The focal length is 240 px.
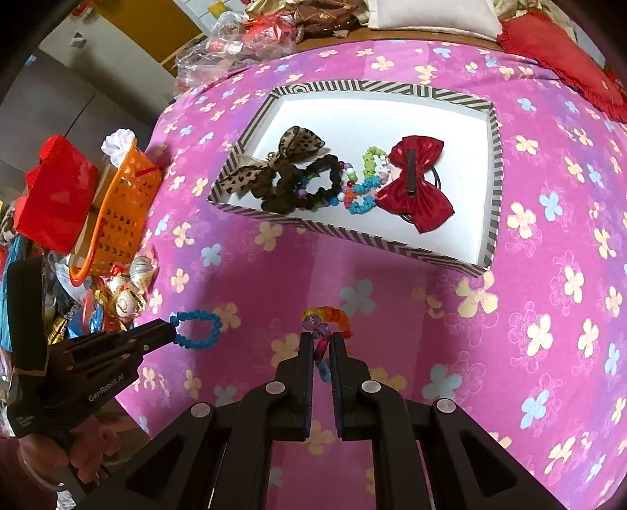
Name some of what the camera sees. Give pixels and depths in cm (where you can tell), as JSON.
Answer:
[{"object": "striped box", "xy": [491, 188], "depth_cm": 18.4}, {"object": "bracelet", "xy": [198, 328]}, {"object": "red box", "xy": [55, 195]}]

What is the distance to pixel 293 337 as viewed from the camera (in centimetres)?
24.4

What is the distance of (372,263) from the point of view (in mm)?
231

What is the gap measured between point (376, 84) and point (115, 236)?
0.508 m

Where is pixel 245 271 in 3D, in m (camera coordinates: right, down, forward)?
(-0.084, -0.008, 0.283)

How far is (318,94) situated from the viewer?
11.59 inches

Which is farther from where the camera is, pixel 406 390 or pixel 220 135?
pixel 220 135

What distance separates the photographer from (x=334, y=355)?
0.100 meters

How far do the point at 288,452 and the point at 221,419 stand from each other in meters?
0.210

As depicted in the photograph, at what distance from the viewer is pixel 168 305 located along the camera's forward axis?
0.327m

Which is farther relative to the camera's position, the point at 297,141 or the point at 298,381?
the point at 297,141

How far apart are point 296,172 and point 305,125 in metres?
0.100

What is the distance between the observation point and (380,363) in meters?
0.208

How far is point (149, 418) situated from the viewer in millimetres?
301

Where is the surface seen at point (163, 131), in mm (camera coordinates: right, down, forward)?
(-403, -387, 457)

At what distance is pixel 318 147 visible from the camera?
260mm

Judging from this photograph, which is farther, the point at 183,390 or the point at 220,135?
the point at 220,135

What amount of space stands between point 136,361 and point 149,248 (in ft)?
0.998
